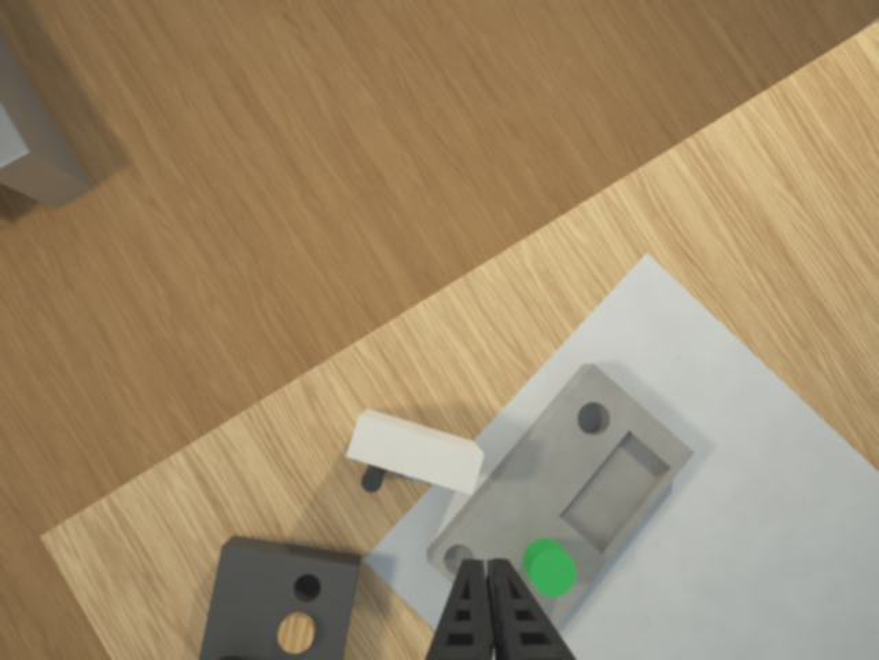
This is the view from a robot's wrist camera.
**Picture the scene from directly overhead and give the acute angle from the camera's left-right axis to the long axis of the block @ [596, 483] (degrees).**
49

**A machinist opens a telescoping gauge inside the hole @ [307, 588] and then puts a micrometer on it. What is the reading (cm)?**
2.2

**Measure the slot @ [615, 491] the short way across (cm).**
4.8

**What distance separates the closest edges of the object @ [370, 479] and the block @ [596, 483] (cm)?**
7.1

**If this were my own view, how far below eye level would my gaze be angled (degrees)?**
84

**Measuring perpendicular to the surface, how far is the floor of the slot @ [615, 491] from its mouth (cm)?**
1.0

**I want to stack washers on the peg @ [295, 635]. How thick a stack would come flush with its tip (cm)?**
0.7

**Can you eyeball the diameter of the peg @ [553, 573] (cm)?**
3.7

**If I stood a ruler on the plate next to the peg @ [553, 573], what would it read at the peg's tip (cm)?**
2.7

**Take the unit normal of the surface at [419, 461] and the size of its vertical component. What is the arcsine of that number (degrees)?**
90

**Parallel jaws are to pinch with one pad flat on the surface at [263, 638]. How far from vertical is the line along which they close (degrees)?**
0

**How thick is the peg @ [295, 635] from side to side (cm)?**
2.8

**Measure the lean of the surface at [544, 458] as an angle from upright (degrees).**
90

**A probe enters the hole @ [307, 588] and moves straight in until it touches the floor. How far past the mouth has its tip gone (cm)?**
2.5

